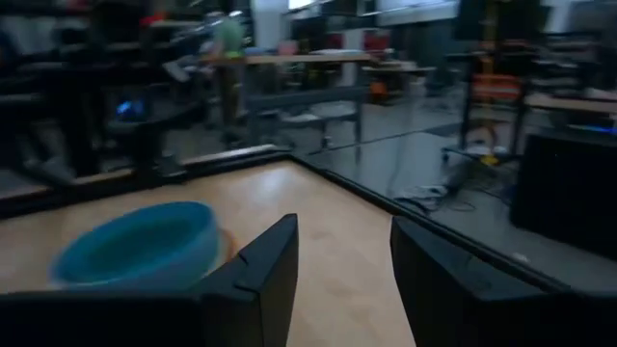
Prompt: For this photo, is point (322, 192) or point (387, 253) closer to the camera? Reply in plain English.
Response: Looks like point (387, 253).

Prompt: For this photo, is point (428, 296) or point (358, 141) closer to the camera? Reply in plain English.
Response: Looks like point (428, 296).

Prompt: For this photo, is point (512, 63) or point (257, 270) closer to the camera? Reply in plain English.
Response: Looks like point (257, 270).

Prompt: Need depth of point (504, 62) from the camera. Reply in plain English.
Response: Its depth is about 254.7 cm.

